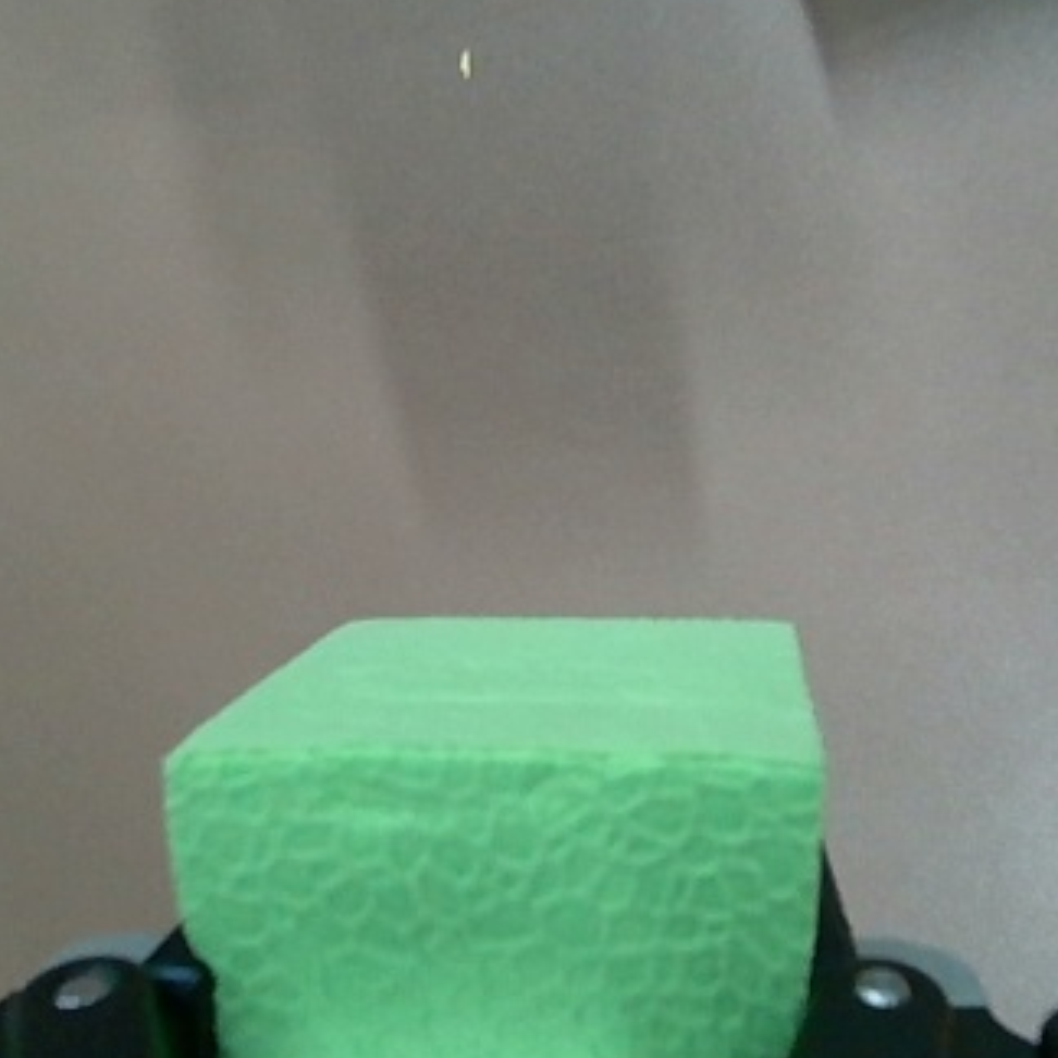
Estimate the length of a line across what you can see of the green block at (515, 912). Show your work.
Physical size ≈ 6.1 cm
Edge pixels: (181, 912), (814, 912)
Apparent size = 814 - 181 = 633 px
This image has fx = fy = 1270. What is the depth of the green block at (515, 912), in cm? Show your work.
Depth = focal length · physical size / apparent size = 1270 · 6.1 / 633 = 12.2 cm
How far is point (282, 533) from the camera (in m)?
0.306
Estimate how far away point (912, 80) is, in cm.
27.2
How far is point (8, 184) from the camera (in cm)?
31.1
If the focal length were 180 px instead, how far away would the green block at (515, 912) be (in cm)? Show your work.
Depth = focal length · physical size / apparent size = 180 · 6.1 / 633 = 1.7 cm
